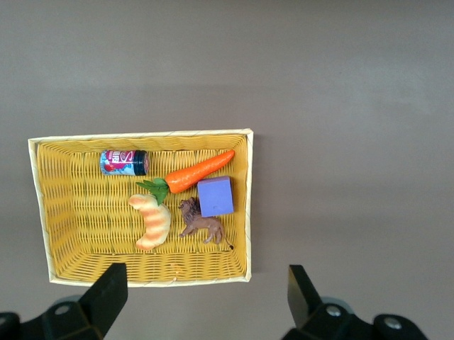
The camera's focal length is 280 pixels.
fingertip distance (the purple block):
33.5 centimetres
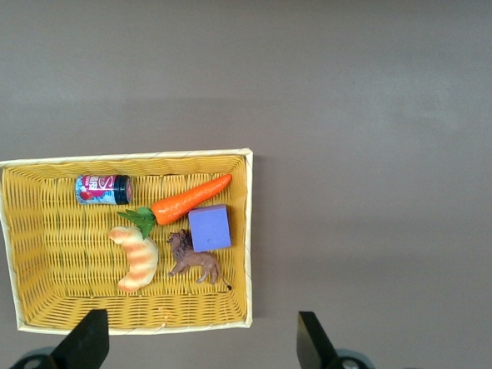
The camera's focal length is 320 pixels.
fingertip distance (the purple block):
34.0 centimetres
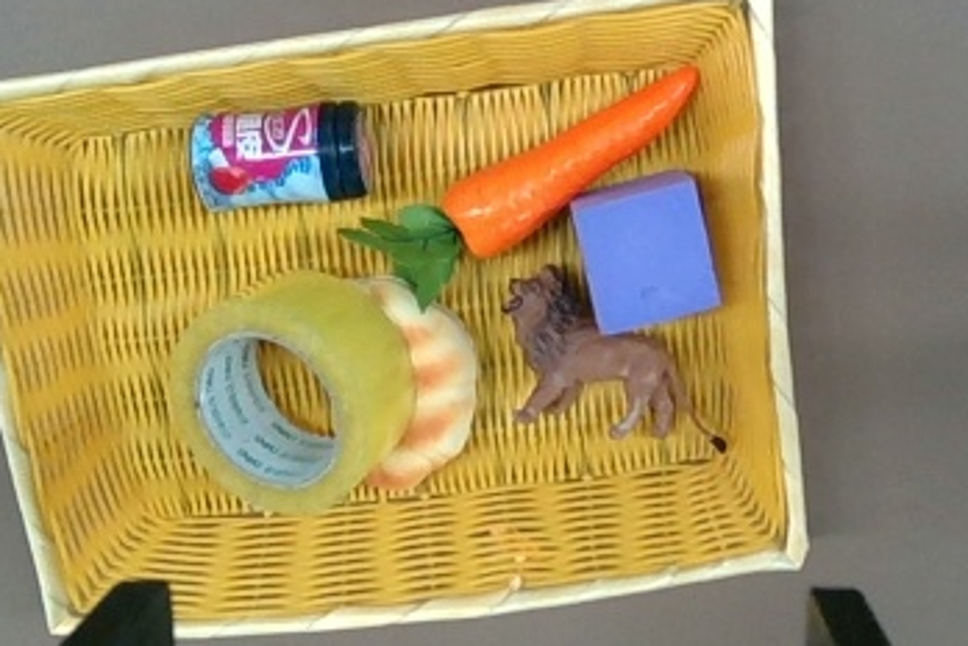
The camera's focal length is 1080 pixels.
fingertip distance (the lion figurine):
38.2 centimetres
